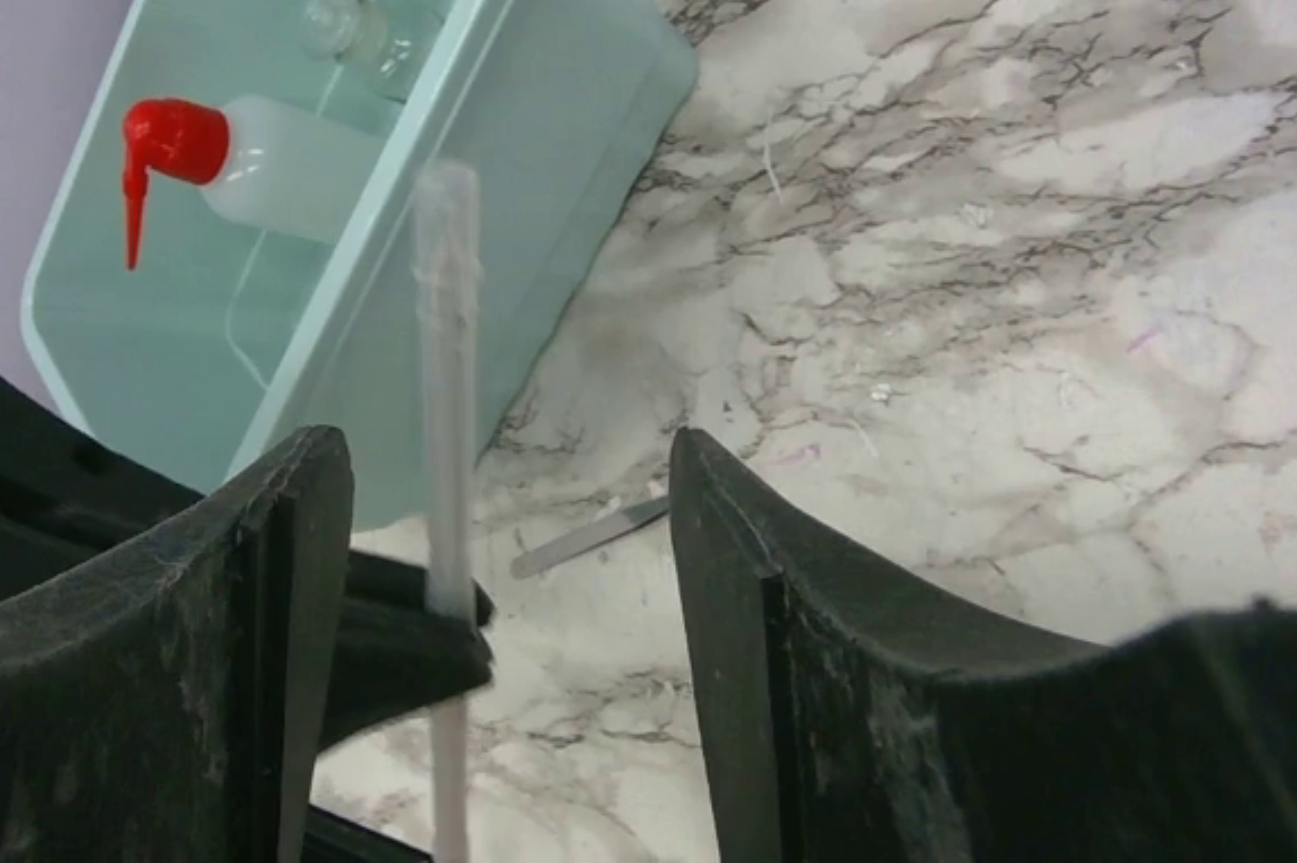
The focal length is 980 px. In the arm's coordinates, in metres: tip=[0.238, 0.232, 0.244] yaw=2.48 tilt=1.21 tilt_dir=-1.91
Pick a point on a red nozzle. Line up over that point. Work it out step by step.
Red nozzle: at (172, 129)
Spot straight below the gripper: (986, 498)
Error right in the picture ≈ -0.259 m
Error up in the picture ≈ 0.155 m
Picture right, in the arm's axes = (cos(yaw), sin(yaw)) = (cos(2.48), sin(2.48)) = (-0.789, 0.614)
Picture up, in the arm's axes = (-sin(yaw), cos(yaw)) = (-0.614, -0.789)
Move = error right × picture right + error up × picture up = -0.259 × (-0.789, 0.614) + 0.155 × (-0.614, -0.789) = (0.109, -0.281) m
Target = tip + move = (0.238, 0.232) + (0.109, -0.281) = (0.347, -0.049) m
Length of the move = √(0.109² + (-0.281)²) = 0.301 m
Lined up before moving (within 0.02 m)? 0.301 ≥ 0.02, so no
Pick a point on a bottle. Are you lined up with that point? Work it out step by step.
Bottle: at (279, 163)
Spot straight below the gripper: (986, 498)
Error right in the picture ≈ -0.251 m
Error up in the picture ≈ 0.152 m
Picture right, in the arm's axes = (cos(yaw), sin(yaw)) = (cos(2.48), sin(2.48)) = (-0.789, 0.614)
Picture up, in the arm's axes = (-sin(yaw), cos(yaw)) = (-0.614, -0.789)
Move = error right × picture right + error up × picture up = -0.251 × (-0.789, 0.614) + 0.152 × (-0.614, -0.789) = (0.105, -0.274) m
Target = tip + move = (0.238, 0.232) + (0.105, -0.274) = (0.343, -0.042) m
Length of the move = √(0.105² + (-0.274)²) = 0.293 m
Lined up (within 0.02 m)? 0.293 ≥ 0.02, so no
